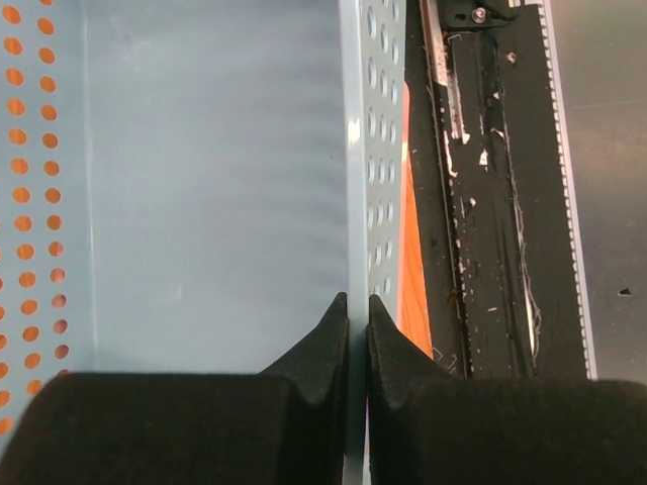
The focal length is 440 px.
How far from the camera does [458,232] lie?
16.12 inches

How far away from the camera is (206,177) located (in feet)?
0.719

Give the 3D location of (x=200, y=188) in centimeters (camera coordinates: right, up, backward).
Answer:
(-6.0, 2.7, -22.1)

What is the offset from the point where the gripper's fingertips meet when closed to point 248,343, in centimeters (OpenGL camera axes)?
(-4.8, -3.0, -7.1)

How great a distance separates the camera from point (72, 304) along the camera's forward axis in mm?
245

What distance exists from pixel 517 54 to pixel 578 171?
0.432 feet

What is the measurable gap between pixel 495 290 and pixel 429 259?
0.233ft

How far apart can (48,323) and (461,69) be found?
393 mm

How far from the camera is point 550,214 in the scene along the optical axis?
16.22 inches

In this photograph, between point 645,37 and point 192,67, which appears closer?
point 192,67

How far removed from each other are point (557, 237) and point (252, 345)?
1.090ft

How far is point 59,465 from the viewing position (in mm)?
32

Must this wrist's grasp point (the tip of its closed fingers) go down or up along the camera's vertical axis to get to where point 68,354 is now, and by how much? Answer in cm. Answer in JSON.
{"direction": "down", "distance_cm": 4.1}

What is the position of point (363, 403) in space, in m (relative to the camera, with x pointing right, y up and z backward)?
(0.011, -0.042, -0.112)

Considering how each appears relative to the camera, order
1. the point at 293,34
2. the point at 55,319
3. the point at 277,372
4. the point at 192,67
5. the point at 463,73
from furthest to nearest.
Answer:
the point at 463,73 → the point at 55,319 → the point at 192,67 → the point at 293,34 → the point at 277,372

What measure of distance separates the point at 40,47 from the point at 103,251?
10.6 cm

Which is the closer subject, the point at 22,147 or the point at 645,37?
the point at 22,147

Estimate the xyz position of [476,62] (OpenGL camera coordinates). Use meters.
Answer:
(0.150, 0.177, -0.416)

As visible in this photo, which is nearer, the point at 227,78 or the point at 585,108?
the point at 227,78

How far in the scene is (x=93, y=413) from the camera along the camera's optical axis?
34mm

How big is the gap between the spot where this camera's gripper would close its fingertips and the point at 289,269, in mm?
65

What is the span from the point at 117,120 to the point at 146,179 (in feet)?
0.115

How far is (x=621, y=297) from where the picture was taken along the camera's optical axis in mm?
415

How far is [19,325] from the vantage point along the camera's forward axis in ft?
0.745

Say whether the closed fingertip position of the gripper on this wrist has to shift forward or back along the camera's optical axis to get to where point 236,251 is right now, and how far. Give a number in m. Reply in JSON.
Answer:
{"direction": "forward", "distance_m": 0.069}

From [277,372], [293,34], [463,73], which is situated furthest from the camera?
[463,73]

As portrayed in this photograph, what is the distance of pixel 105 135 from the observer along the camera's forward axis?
0.239 metres
